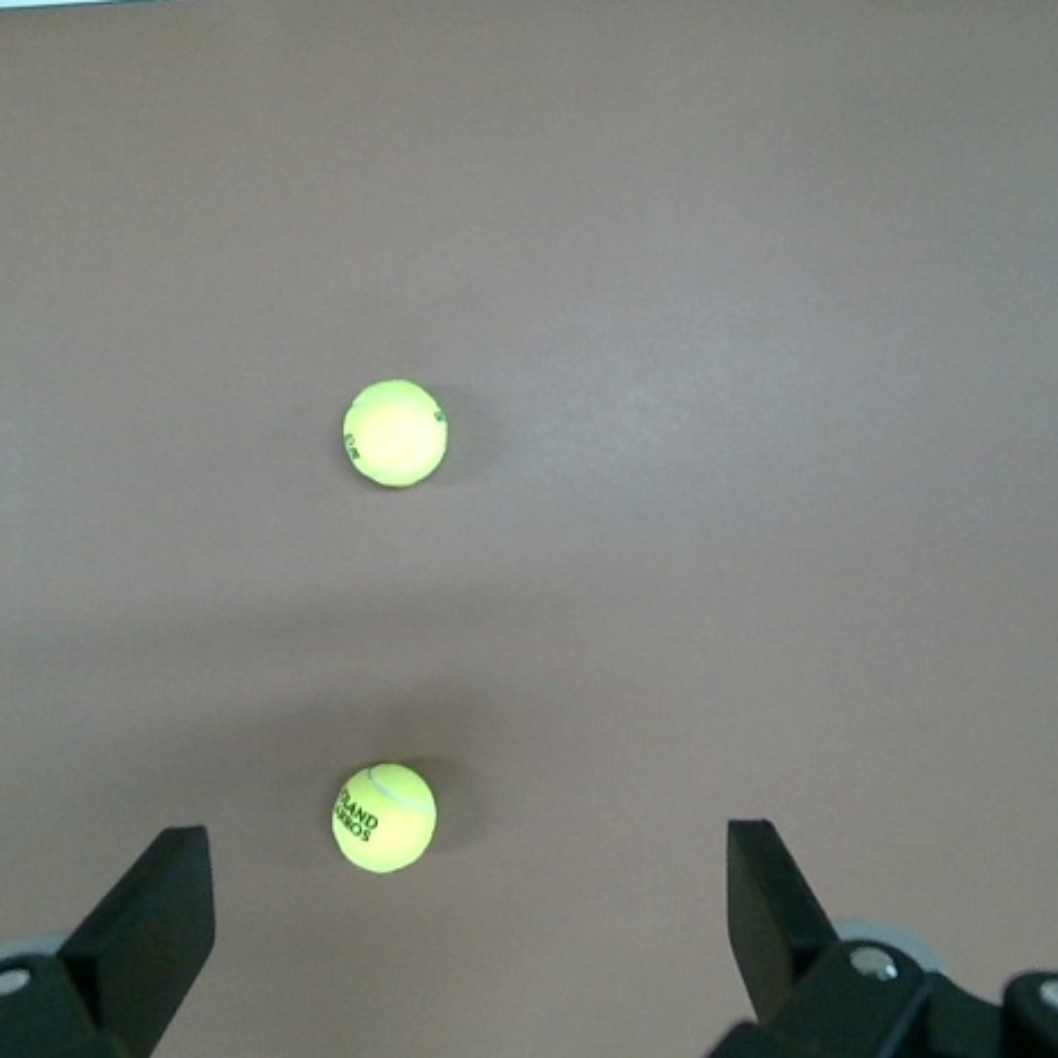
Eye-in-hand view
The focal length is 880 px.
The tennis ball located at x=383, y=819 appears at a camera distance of 0.55 m.
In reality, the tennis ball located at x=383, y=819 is 0.06 m wide.
